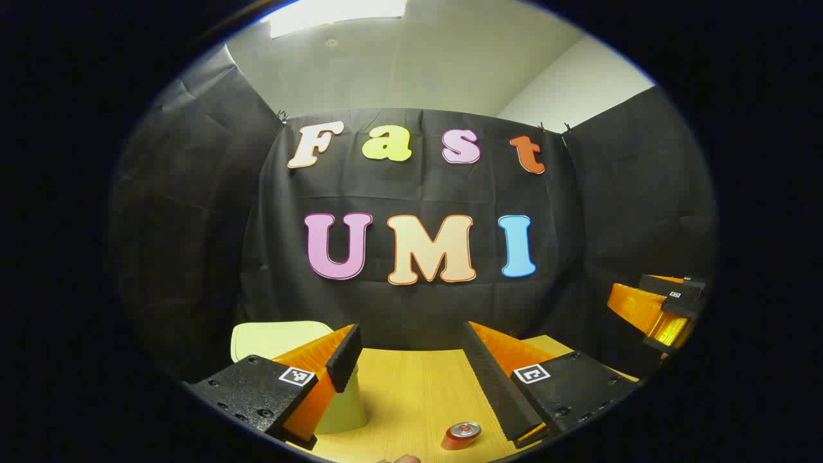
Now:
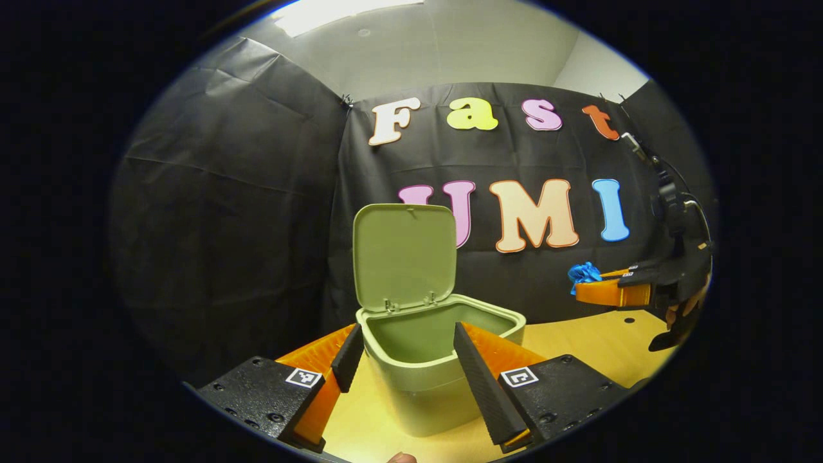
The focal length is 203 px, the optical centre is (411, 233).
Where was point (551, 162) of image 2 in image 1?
[457, 197]
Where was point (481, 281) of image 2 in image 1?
[375, 310]
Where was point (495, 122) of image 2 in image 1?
[408, 153]
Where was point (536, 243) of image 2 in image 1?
[429, 277]
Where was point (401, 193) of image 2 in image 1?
[306, 219]
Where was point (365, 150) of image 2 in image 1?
[283, 172]
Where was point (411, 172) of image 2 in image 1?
[318, 200]
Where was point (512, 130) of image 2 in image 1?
[425, 162]
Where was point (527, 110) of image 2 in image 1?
[447, 141]
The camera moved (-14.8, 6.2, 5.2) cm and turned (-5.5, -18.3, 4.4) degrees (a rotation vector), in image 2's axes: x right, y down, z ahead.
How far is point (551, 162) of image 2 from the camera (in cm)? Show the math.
In image 1: (457, 197)
Lens distortion: too large to triangulate
Depth ≈ 61.8 cm
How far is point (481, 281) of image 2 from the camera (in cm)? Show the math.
In image 1: (375, 310)
Lens distortion: too large to triangulate
Depth ≈ 71.5 cm
